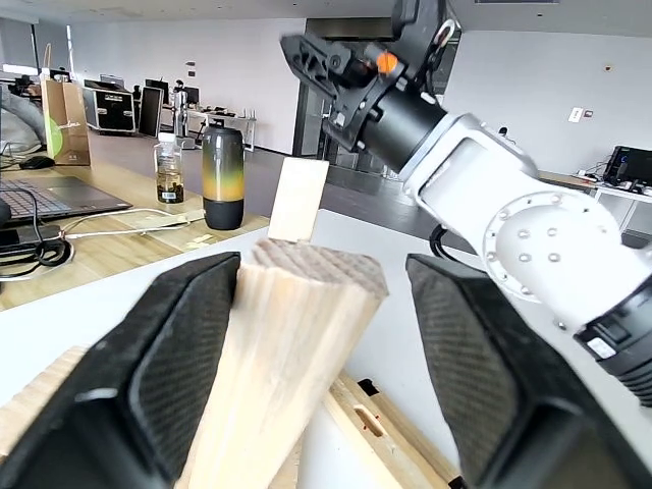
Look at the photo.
1. ok so the spot at column 64, row 276 and the spot at column 626, row 260, which one is further away from the camera in this shot
Answer in a sentence.
Of the spot at column 64, row 276 and the spot at column 626, row 260, the more distant from the viewpoint is the spot at column 64, row 276.
2. distance camera the spot at column 355, row 404
Answer in a sentence.
The depth of the spot at column 355, row 404 is 29.6 centimeters.
3. Does the spot at column 177, row 387 appear deeper in the image than the spot at column 387, row 111?
no
4. Is the spot at column 633, row 300 nearer than 7 centimeters to the camera or not?
no
5. How far away from the viewer does the spot at column 471, row 118 sit? Answer in a sentence.
From the lens, the spot at column 471, row 118 is about 19.4 centimeters away.
6. Tell me how far it is between the spot at column 64, row 276 and the spot at column 626, row 260. Answer in a sentence.
As the crow flies, the spot at column 64, row 276 to the spot at column 626, row 260 is 65.0 centimeters.
7. Please estimate how far the spot at column 471, row 118 lies from the spot at column 387, row 111. Answer in a sentence.
The 3D distance between the spot at column 471, row 118 and the spot at column 387, row 111 comes to 5.2 centimeters.
